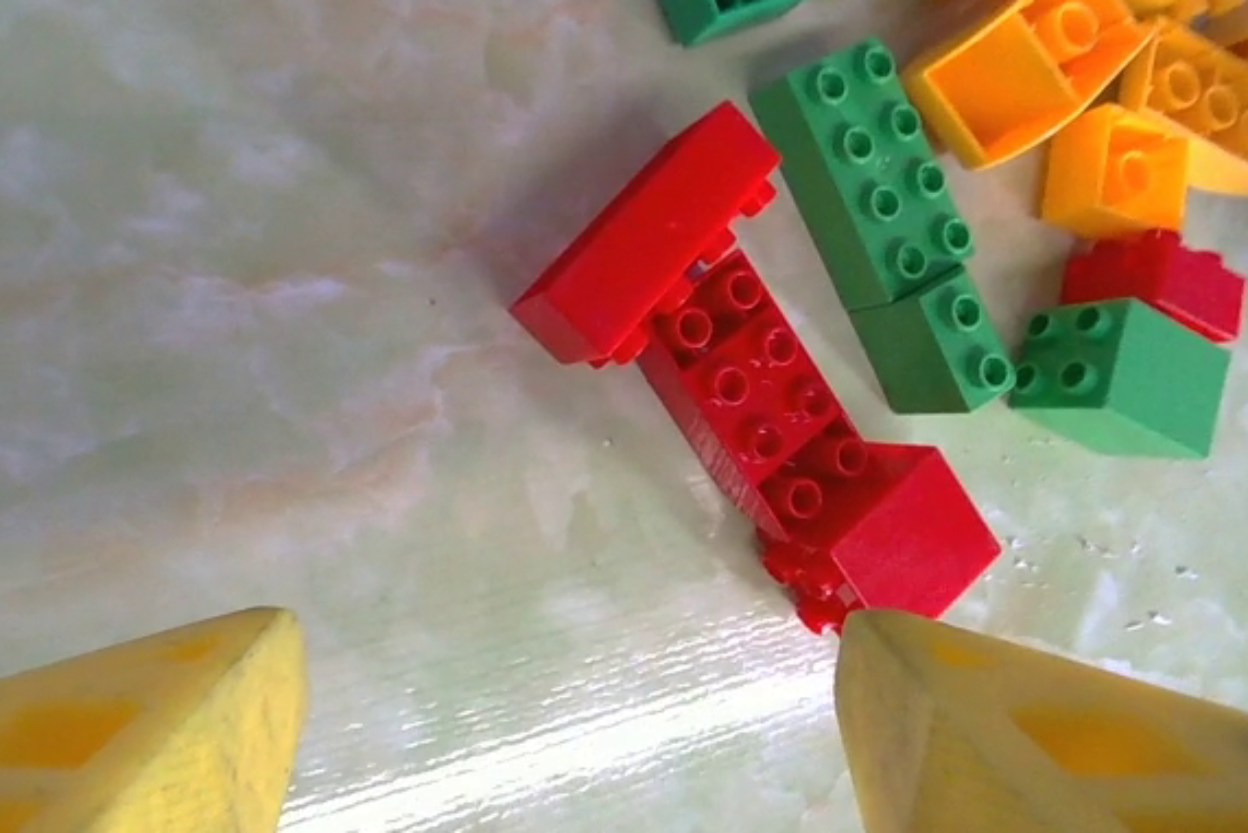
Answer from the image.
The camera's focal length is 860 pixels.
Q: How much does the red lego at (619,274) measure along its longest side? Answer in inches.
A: 2.7
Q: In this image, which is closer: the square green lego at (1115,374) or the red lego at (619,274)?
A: red lego
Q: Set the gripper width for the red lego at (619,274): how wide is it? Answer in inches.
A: 0.9
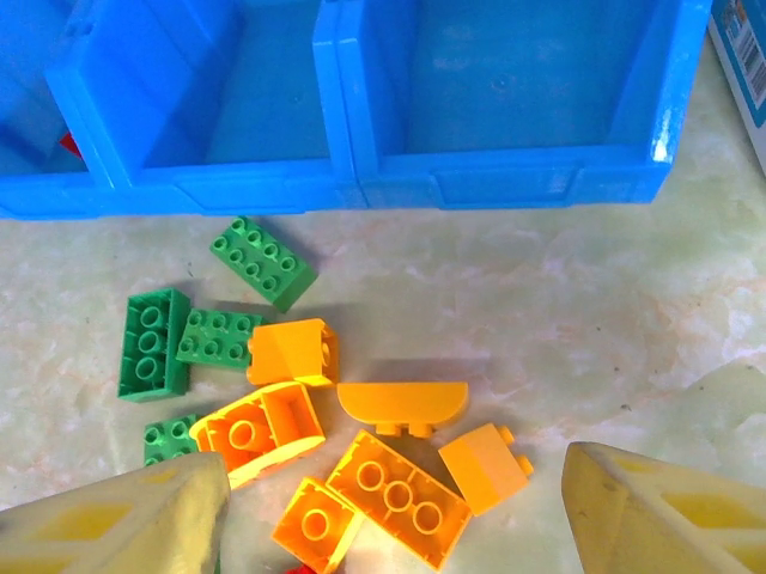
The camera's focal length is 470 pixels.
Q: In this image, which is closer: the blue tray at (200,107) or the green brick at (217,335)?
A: green brick
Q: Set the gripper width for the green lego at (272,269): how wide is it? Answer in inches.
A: 1.2
